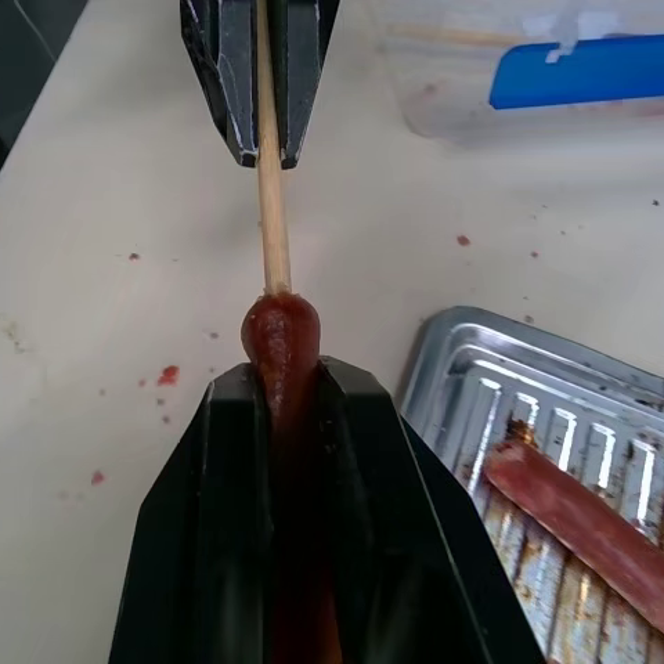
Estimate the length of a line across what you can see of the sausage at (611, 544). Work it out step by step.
Actual size ≈ 1.6 cm
Edges: (592, 566), (629, 525)
Apparent size = √((629 - 592)² + (566 - 525)²) = 55 px
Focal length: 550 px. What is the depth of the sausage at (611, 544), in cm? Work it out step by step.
Distance from the camera = focal length × actual size / apparent size = 550 × 1.6 / 55 = 16.0 cm
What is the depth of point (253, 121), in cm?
10.1
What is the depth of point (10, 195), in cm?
21.8
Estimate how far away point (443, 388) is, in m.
0.18
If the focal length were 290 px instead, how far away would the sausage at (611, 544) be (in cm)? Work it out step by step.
Distance from the camera = focal length × actual size / apparent size = 290 × 1.6 / 55 = 8.4 cm
